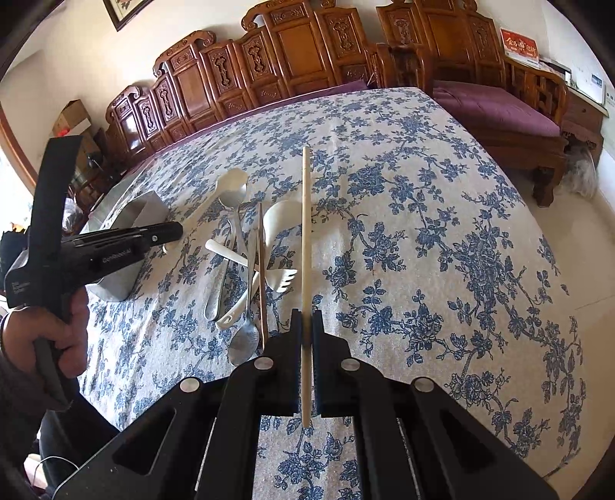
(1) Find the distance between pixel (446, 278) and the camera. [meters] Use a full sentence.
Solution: The estimated depth of pixel (446, 278) from the camera is 0.178m.
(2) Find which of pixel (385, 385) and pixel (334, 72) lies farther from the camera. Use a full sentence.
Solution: Of the two, pixel (385, 385) and pixel (334, 72), the farther is pixel (334, 72).
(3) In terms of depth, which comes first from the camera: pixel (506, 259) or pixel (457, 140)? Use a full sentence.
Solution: When pixel (506, 259) and pixel (457, 140) are compared by distance to the camera, the closer is pixel (506, 259).
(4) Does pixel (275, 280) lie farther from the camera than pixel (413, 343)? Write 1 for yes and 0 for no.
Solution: 1
